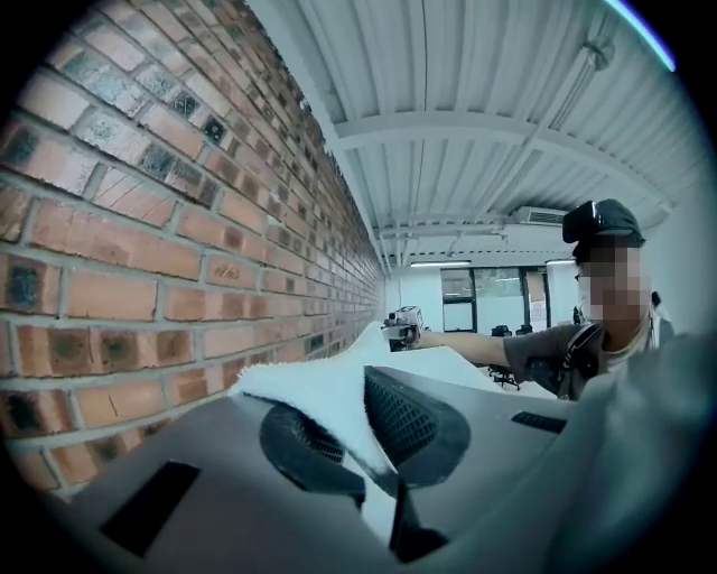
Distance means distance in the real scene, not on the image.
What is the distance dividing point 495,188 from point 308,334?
7.586ft

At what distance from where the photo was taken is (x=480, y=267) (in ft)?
12.624

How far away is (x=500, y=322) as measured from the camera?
11.719ft

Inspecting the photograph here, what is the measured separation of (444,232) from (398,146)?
147.1cm

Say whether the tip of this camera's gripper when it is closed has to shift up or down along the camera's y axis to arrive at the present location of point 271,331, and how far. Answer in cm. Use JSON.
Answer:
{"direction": "down", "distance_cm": 5.0}

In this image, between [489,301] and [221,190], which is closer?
[221,190]

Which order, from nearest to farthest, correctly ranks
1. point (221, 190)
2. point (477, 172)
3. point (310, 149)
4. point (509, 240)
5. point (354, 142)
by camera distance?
point (221, 190) < point (310, 149) < point (354, 142) < point (477, 172) < point (509, 240)

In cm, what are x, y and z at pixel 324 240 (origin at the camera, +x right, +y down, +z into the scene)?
(-13.2, -18.2, 66.0)

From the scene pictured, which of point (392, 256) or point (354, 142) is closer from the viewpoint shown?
point (354, 142)

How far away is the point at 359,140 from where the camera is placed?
901 mm

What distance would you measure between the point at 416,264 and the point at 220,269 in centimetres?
342.7

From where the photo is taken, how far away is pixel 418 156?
1.195 m

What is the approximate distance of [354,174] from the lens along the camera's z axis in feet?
4.744

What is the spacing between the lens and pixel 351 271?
104.5 centimetres

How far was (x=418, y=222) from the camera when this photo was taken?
222.8 centimetres

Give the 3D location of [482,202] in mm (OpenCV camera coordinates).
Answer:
(1588, -1059, 1730)

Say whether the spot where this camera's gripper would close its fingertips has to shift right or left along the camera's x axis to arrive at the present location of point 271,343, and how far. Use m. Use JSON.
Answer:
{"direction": "left", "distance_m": 0.202}

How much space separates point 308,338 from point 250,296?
0.262 m

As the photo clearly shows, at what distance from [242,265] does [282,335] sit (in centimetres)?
19.8

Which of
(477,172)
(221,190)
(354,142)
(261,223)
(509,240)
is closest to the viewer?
(221,190)

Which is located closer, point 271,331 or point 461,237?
point 271,331

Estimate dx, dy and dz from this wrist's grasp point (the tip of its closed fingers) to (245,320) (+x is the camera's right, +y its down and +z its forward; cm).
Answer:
(-22.0, 1.2, 17.6)

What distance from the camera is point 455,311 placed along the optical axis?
388.9 centimetres

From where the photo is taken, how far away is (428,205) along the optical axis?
6.352ft

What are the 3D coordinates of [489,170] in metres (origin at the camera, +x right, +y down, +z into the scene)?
(1.288, -1.123, 1.212)

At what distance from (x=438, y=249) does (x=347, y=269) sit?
3214mm

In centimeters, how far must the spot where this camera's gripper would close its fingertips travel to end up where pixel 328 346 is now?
59.3
